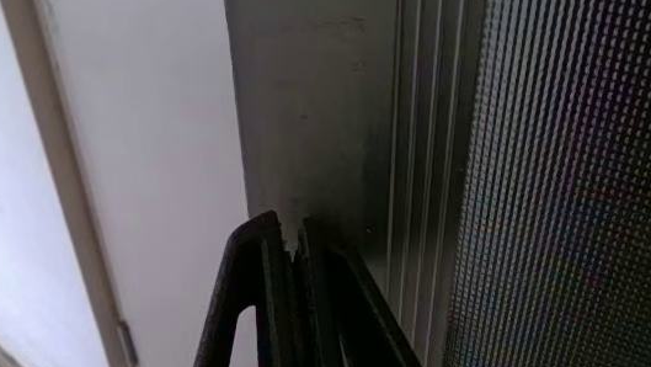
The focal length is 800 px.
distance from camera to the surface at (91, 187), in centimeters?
98.3cm
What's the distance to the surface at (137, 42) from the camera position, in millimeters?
751mm
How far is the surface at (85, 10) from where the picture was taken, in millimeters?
790mm
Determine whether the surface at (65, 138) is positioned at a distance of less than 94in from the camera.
yes
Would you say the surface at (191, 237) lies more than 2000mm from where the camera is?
no
